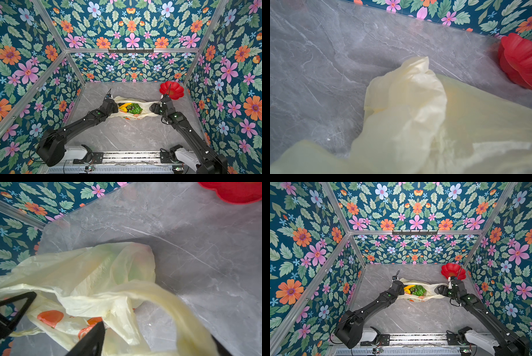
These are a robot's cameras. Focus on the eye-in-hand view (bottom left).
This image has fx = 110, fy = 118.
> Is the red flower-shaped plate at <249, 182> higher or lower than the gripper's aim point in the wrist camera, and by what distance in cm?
12.7 centimeters up.
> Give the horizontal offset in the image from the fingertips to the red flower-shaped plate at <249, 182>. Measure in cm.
24.6 centimeters to the right.
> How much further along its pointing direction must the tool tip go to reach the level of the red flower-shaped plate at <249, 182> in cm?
25.6 centimeters.
